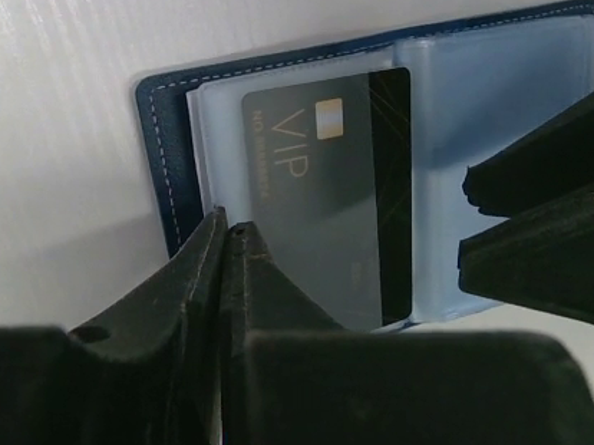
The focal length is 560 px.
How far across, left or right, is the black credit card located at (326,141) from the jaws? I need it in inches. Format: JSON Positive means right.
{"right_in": 1.0}
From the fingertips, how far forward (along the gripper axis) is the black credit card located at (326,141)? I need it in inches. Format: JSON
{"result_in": 1.0}
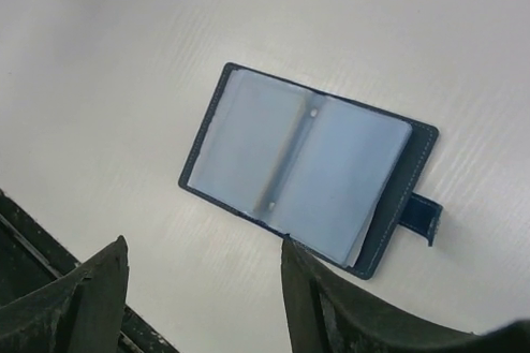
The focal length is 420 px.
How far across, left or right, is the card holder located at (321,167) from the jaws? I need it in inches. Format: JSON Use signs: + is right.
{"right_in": 2.8}
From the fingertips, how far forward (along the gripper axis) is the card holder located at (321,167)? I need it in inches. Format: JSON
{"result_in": 4.3}
